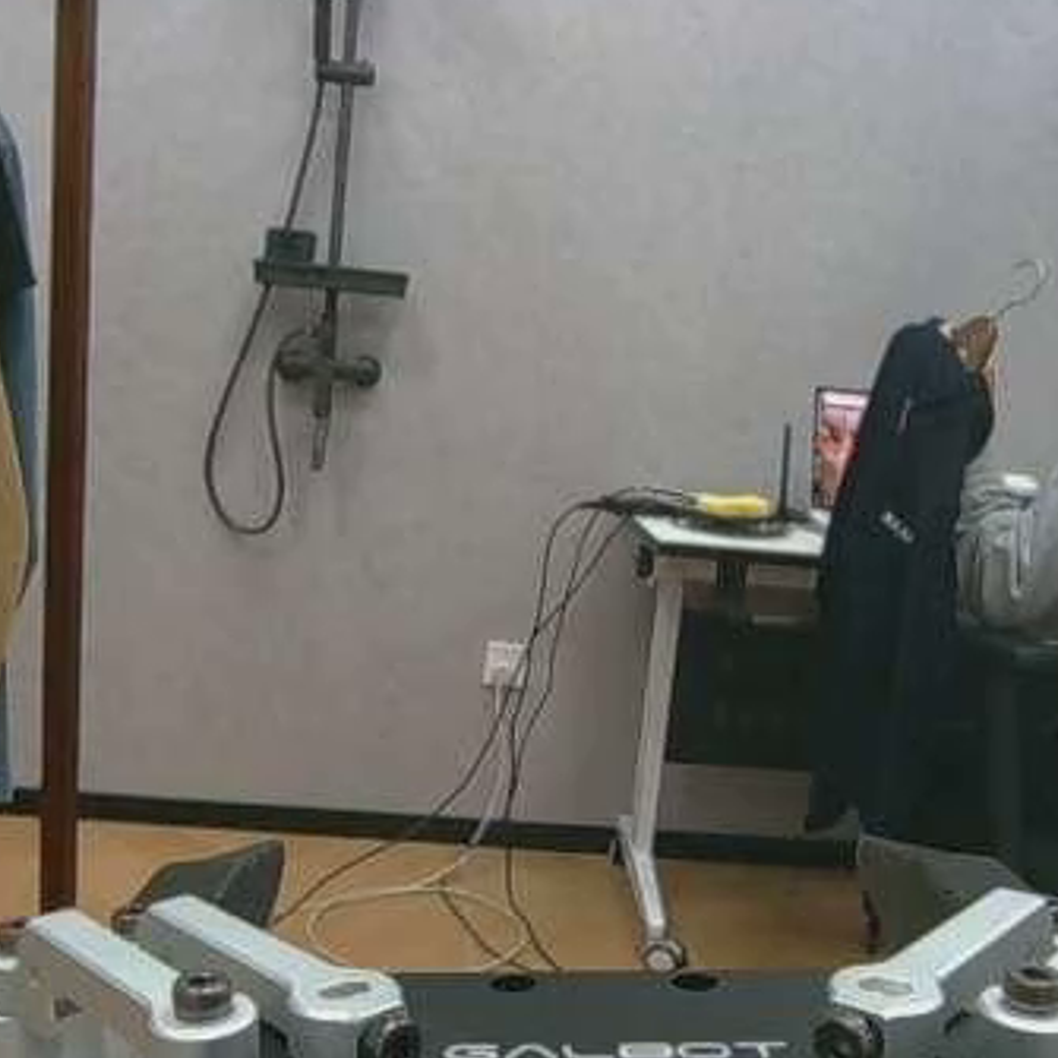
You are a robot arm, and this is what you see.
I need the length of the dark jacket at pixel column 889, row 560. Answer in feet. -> Around 2.2 feet.
